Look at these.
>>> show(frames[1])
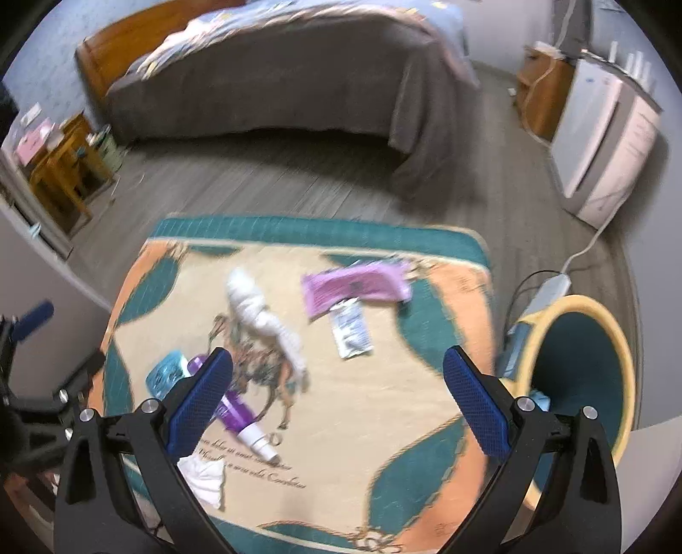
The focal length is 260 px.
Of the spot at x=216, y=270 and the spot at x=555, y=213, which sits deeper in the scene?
spot at x=555, y=213
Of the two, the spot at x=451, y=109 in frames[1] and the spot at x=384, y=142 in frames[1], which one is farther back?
spot at x=384, y=142 in frames[1]
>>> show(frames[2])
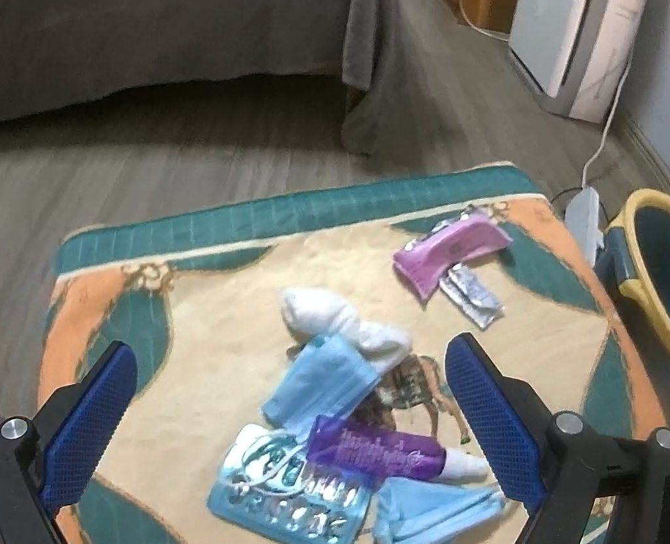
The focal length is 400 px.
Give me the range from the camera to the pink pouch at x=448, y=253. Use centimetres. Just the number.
33
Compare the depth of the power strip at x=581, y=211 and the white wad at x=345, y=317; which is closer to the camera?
white wad
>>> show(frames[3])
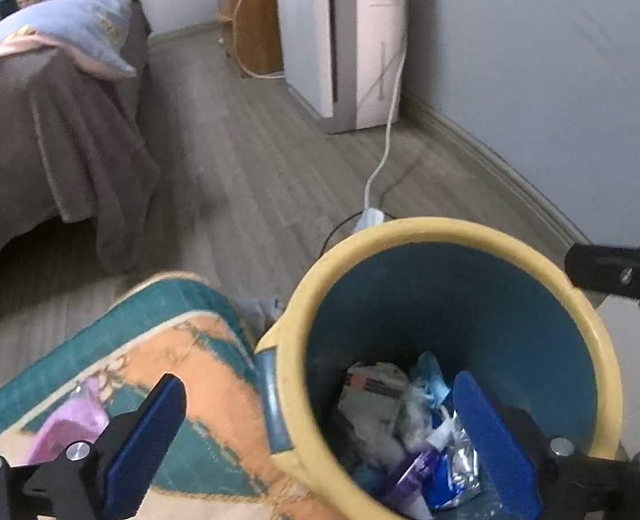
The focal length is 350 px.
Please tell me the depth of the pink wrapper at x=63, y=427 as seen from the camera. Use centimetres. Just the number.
18
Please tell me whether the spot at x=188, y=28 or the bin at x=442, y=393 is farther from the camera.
spot at x=188, y=28
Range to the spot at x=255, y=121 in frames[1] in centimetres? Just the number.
74
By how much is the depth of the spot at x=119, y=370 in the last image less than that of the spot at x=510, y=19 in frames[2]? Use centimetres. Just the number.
106
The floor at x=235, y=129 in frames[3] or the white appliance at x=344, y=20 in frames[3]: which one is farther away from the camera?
floor
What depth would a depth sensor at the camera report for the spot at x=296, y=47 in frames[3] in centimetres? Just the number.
89
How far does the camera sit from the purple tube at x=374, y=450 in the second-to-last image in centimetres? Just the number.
23
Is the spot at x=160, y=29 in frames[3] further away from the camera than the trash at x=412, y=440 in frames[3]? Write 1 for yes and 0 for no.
1
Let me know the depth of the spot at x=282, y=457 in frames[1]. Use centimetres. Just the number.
20
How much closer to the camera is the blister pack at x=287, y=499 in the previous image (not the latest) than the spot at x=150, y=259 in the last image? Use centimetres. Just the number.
42
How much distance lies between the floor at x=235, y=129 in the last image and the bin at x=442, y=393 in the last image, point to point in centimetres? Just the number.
92
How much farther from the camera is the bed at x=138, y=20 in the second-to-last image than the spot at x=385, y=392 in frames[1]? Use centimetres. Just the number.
36
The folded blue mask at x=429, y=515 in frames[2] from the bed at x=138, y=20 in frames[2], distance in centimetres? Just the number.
86
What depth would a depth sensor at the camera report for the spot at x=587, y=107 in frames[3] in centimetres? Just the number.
44
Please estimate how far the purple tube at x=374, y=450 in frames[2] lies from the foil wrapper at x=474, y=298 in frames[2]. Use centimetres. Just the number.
15
